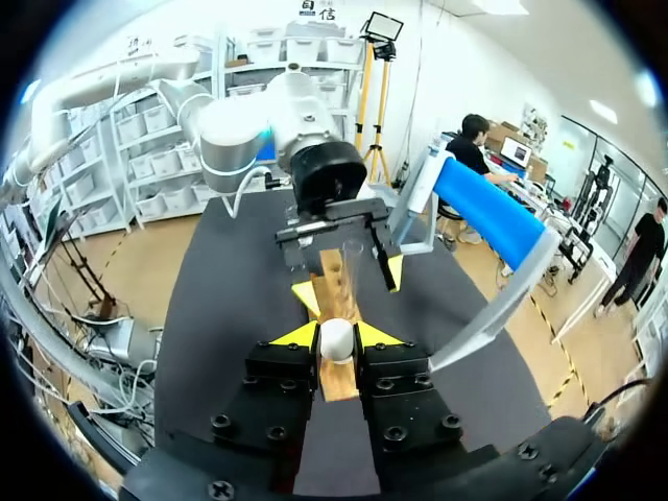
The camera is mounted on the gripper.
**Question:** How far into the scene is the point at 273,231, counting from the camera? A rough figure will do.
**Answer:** 0.57 meters, roughly.

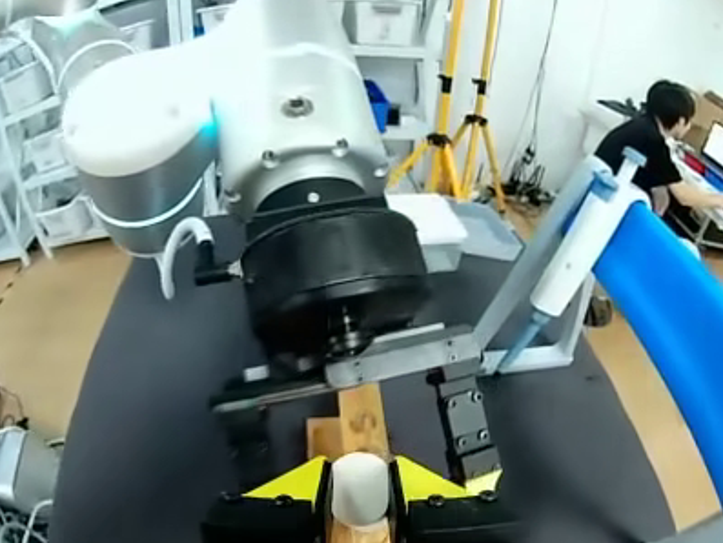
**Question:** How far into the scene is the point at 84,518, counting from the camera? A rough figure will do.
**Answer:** 0.26 meters, roughly.

